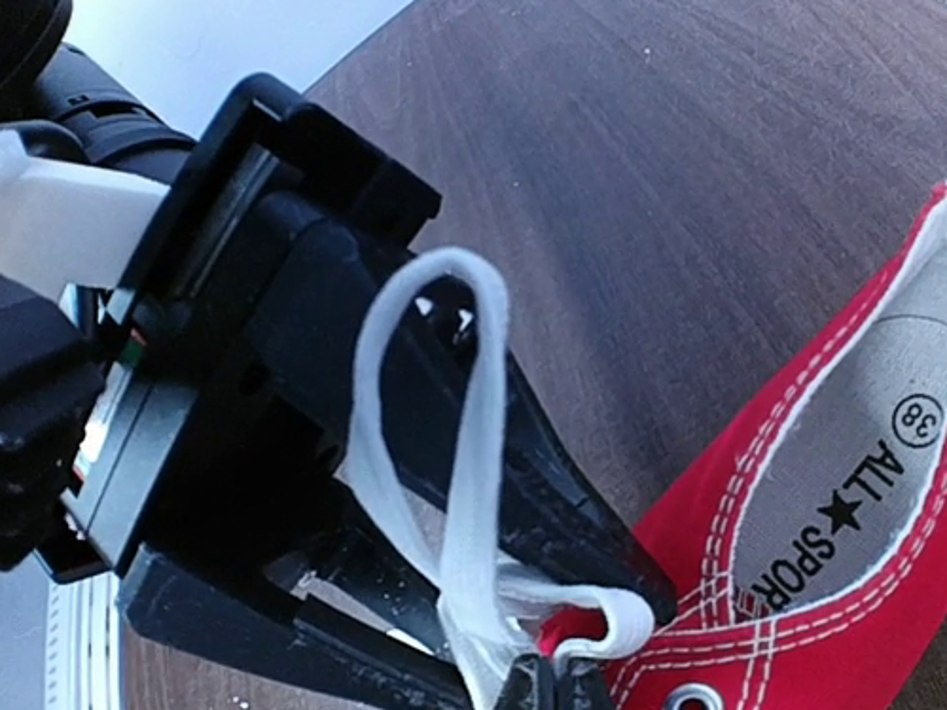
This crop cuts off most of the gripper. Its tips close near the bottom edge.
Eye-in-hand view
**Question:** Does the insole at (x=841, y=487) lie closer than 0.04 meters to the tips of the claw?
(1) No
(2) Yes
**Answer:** 1

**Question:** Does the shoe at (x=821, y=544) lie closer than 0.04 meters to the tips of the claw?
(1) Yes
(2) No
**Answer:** 2

